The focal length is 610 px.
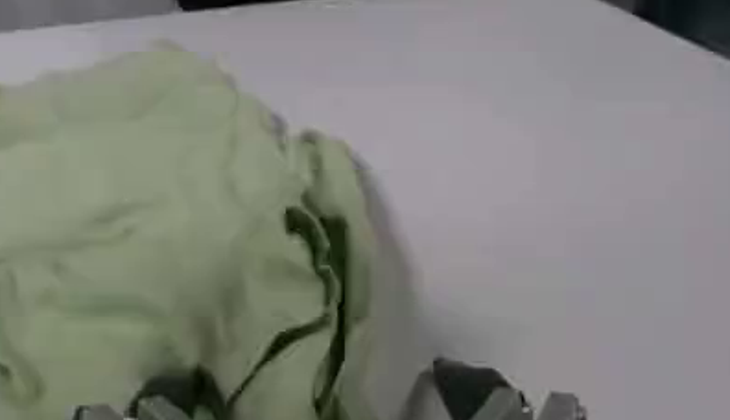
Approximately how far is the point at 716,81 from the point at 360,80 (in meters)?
0.230

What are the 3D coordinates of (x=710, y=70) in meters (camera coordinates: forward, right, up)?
(0.435, 0.229, 0.092)

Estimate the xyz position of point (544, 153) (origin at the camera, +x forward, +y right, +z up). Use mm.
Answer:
(347, 97, 30)

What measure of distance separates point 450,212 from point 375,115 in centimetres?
10.3

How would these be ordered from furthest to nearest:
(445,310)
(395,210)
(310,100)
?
(310,100)
(395,210)
(445,310)

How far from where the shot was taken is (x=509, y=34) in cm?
48.5

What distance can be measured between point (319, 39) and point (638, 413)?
35.6 centimetres

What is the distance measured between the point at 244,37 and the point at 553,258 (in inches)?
12.34

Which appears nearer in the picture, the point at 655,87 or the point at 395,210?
the point at 395,210

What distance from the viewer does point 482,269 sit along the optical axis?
26.7cm

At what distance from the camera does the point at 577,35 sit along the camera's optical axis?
0.485m

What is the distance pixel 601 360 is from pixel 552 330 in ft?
0.067

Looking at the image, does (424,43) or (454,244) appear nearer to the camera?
(454,244)

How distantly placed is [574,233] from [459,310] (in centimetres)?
7.8

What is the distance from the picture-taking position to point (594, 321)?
0.245 meters

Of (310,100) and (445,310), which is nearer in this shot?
(445,310)

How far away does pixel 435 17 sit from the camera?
0.515 metres

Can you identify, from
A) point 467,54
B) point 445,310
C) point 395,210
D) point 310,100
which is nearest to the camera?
point 445,310

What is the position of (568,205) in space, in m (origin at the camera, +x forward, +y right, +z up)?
(0.307, 0.098, 0.002)

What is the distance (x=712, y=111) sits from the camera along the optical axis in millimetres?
388

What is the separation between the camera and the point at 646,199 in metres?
0.312

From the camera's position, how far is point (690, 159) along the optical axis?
1.124 feet

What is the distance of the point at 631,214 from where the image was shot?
302 millimetres
